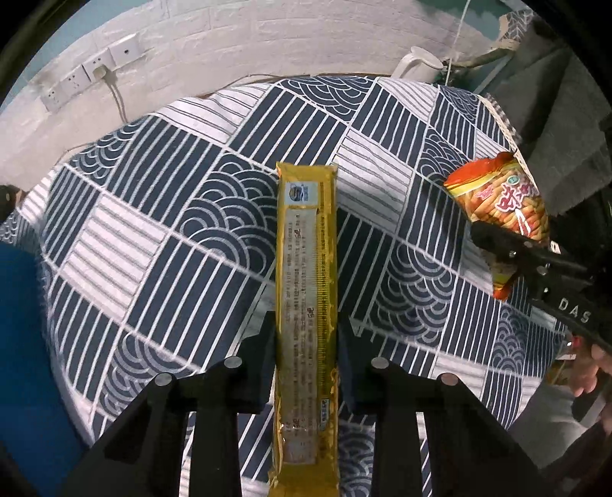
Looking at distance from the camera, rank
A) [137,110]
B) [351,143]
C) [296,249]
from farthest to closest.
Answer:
[137,110], [351,143], [296,249]

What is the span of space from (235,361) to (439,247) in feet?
0.601

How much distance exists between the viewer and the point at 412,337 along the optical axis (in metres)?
0.160

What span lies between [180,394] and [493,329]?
0.257 metres

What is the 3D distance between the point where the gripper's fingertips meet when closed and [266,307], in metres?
0.029

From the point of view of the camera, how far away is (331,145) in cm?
17.3

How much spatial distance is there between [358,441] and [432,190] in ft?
0.729

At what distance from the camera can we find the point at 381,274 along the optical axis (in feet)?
0.549

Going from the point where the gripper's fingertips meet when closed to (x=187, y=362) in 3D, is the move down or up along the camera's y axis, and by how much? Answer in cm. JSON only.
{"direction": "down", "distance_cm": 3.2}

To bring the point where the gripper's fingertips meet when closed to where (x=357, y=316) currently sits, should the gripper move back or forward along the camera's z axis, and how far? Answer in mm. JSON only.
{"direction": "forward", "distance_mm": 27}

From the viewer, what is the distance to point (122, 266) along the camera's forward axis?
0.410 feet

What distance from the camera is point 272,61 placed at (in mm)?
518

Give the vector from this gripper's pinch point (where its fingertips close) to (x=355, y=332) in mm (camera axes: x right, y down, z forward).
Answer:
(36, 17, 25)

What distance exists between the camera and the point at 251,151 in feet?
0.518

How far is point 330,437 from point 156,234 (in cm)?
16.0

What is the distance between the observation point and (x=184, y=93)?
0.508 metres

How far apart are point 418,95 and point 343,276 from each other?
0.225 meters

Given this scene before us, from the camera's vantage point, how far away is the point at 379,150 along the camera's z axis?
182 millimetres

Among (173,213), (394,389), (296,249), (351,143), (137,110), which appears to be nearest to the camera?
(394,389)

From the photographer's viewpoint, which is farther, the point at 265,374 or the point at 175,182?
the point at 175,182

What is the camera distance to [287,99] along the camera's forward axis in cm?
16.2

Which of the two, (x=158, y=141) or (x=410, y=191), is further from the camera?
(x=410, y=191)

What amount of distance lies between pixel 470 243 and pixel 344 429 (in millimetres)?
200

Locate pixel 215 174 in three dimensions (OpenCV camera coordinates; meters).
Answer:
(-0.064, -0.059, 0.152)

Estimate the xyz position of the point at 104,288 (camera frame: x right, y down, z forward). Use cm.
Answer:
(-13.8, 2.1, 11.7)

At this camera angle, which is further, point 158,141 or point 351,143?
point 351,143

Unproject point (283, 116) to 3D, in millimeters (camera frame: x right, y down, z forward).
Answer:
(-17, -112, 163)
